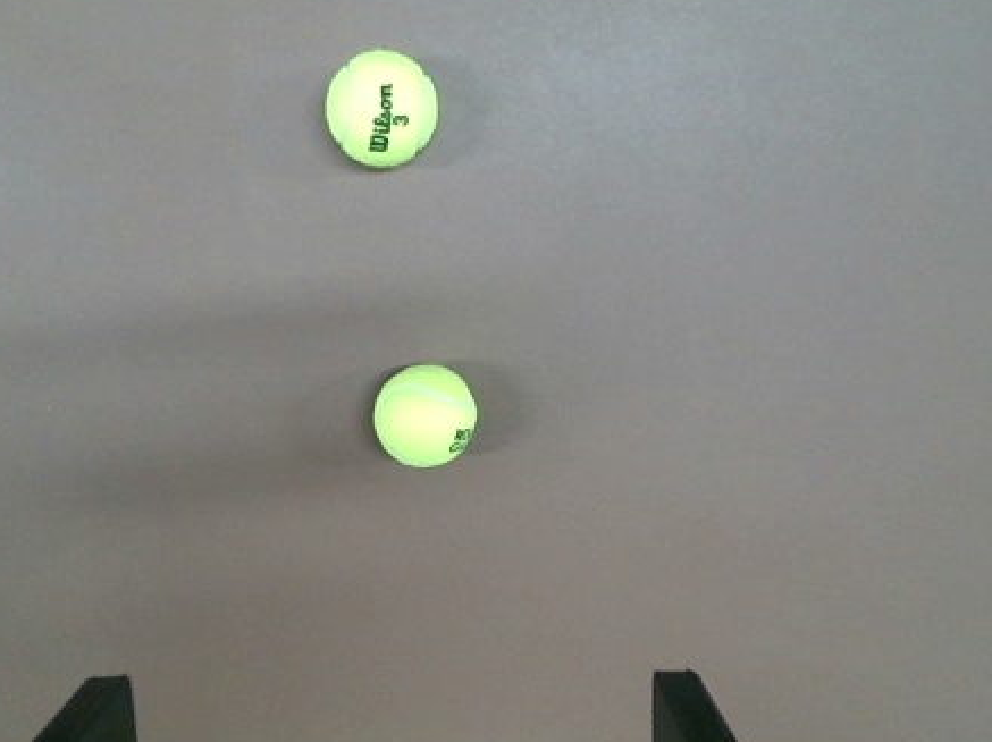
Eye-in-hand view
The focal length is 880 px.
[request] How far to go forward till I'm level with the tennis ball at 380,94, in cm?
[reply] about 37.6 cm
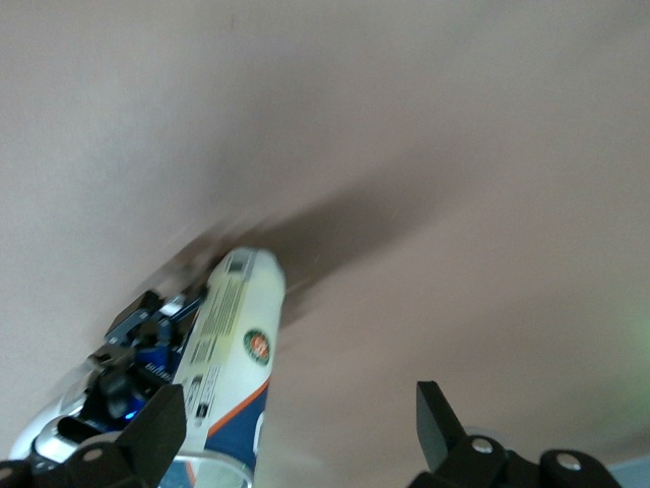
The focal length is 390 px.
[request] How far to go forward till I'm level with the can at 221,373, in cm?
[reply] about 10.1 cm
